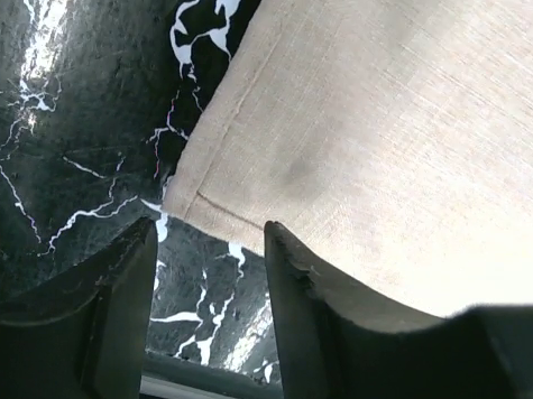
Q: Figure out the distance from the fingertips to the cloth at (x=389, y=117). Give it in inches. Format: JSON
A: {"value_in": 2.9}
